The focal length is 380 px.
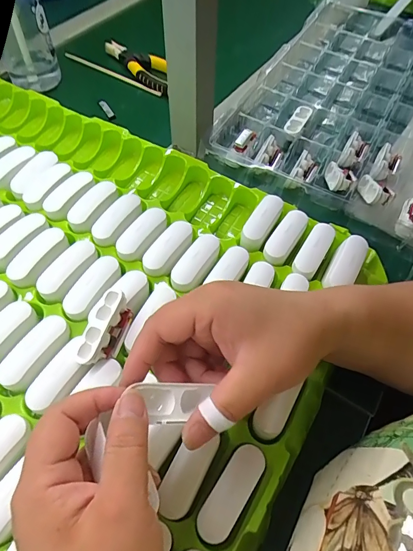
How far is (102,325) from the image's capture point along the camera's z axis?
0.29 m

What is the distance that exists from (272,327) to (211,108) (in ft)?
1.07

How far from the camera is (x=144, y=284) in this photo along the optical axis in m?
0.34

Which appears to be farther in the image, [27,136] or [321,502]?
[27,136]

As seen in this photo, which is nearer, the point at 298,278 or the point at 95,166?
the point at 298,278

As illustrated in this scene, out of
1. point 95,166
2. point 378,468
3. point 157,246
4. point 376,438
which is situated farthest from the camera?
point 95,166

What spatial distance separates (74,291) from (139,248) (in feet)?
0.24

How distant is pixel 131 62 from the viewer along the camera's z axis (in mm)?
581

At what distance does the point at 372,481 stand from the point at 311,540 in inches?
2.06

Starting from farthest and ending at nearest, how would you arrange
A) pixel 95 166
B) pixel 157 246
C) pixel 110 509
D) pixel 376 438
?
pixel 95 166 → pixel 157 246 → pixel 376 438 → pixel 110 509

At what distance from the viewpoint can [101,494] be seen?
178mm

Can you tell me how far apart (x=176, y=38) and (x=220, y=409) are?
0.35 m

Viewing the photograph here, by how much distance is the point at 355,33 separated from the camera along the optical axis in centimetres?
63.0

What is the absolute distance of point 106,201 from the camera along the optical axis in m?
0.40

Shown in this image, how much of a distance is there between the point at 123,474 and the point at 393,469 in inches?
6.16

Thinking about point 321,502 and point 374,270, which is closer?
point 321,502

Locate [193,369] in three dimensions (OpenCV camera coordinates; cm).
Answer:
(-0.9, 6.4, 25.6)

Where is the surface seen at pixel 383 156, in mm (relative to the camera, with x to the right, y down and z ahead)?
(221, -149, 472)

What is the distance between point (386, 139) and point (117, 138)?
34.1 centimetres

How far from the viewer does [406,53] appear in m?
0.60

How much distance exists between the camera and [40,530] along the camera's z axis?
170 mm

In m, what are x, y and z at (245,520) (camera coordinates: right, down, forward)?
(0.026, 0.165, 0.255)

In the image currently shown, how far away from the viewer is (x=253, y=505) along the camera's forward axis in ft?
0.85
